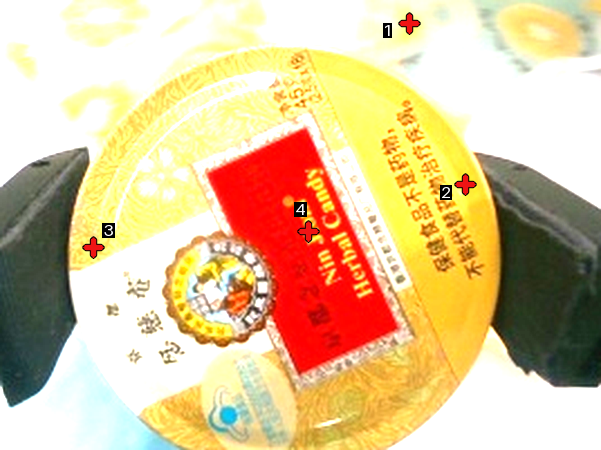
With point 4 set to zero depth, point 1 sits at 20.8 cm.
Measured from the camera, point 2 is 7.6 cm away.
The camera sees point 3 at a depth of 7.0 cm.
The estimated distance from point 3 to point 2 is 5.7 cm.
